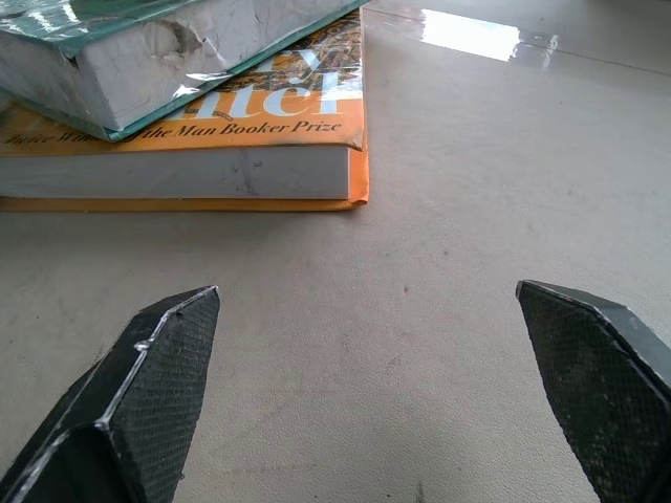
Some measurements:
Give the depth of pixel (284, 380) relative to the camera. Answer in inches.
Approximately 4.7 in.

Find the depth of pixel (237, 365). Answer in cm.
Around 12.2 cm.

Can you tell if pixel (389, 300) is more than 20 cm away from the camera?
no

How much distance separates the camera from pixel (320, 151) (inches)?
5.8 in or so.

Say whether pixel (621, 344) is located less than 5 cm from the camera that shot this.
no

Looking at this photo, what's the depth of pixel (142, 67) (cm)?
Around 14.5 cm.

